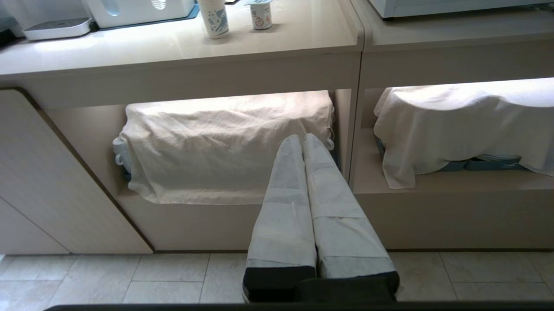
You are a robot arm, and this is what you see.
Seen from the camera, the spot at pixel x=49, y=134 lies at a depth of 78.3 cm.
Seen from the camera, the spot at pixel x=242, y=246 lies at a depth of 119.6 cm.
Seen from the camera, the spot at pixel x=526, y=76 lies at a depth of 61.0 cm.
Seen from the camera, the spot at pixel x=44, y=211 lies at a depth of 106.4 cm.
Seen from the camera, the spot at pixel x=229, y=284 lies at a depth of 116.2 cm.
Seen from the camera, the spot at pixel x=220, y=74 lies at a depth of 63.8 cm.
